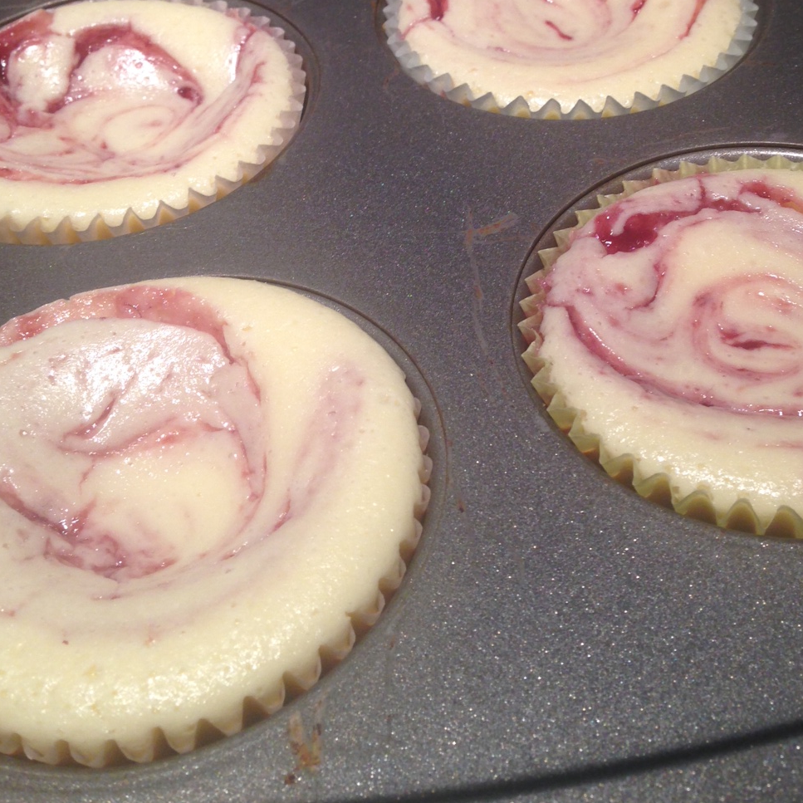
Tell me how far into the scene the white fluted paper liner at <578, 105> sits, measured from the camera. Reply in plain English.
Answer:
That's 29.0 cm.
